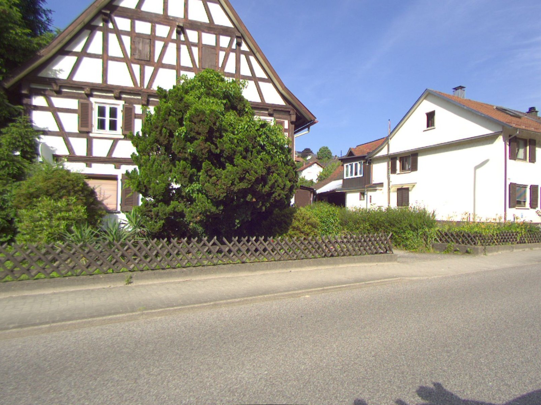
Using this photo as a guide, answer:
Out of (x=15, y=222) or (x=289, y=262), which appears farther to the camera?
(x=15, y=222)

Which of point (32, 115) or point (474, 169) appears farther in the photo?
point (474, 169)

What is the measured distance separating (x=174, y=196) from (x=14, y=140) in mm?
5379

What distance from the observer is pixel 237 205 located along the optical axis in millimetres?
7861

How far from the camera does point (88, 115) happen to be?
424 inches

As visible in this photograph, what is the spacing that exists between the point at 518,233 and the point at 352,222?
21.8ft

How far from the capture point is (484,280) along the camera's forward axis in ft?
22.4

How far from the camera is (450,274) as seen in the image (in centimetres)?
738

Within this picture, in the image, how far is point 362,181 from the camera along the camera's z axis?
2772cm

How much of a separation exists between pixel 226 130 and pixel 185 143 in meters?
0.93

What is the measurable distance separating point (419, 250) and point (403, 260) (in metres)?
3.47

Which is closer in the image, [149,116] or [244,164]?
[244,164]

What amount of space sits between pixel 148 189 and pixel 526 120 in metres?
24.5

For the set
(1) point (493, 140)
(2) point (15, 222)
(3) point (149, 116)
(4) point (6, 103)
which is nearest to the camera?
(3) point (149, 116)

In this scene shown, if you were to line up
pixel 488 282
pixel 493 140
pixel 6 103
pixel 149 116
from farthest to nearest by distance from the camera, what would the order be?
pixel 493 140 → pixel 6 103 → pixel 149 116 → pixel 488 282

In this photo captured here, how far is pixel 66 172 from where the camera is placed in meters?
8.93

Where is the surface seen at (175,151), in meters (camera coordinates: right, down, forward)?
(-2.02, -1.05, 7.12)

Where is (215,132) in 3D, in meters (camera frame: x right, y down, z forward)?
(-1.18, -1.45, 7.17)

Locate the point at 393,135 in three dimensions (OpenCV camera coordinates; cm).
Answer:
(916, -480, 2487)

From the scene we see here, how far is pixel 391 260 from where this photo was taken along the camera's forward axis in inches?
354

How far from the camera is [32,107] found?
1031cm

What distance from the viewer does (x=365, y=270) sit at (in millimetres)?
7314

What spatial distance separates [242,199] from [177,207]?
154 cm
